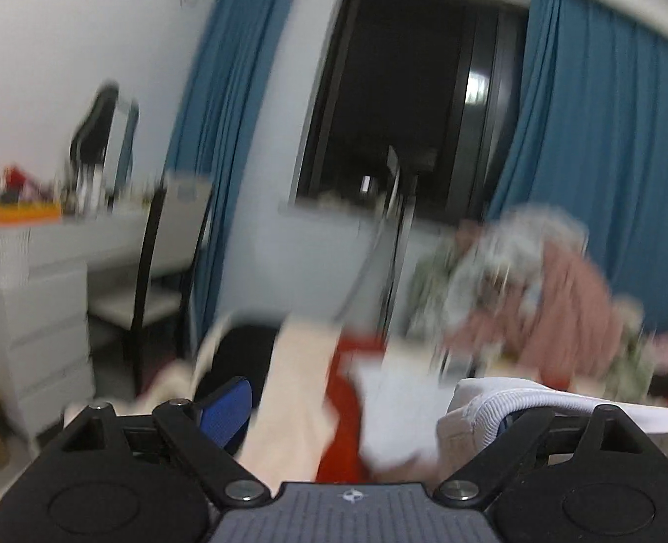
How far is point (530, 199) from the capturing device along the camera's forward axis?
157.9 centimetres

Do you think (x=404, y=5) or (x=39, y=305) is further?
(x=404, y=5)

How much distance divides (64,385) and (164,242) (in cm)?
65.7

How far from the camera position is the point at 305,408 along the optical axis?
46.6 cm

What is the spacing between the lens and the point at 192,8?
1592mm

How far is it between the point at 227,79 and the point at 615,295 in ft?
7.905

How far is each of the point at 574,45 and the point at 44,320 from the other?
2.618 meters

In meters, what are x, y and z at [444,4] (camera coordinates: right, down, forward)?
(0.613, -1.578, 1.669)

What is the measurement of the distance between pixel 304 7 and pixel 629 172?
6.607 ft

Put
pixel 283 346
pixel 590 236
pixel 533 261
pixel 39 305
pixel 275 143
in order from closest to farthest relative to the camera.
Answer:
1. pixel 283 346
2. pixel 39 305
3. pixel 533 261
4. pixel 590 236
5. pixel 275 143

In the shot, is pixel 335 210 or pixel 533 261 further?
pixel 335 210

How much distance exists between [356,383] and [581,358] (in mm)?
988

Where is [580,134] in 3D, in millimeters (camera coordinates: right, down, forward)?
(1224, -721, 1460)

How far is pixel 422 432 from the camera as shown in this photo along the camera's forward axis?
489mm

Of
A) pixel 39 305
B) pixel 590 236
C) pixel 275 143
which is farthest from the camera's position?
pixel 275 143

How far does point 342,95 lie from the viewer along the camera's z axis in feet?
6.210

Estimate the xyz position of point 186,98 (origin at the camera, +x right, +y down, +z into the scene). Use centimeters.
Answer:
(-84.5, -99.1, 181.6)

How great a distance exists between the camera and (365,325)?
5.743 feet

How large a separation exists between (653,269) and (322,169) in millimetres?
1937

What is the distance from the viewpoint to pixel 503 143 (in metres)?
1.709

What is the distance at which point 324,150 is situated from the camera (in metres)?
1.967

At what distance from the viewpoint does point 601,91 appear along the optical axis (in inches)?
54.43

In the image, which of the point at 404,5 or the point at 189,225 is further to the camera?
the point at 404,5
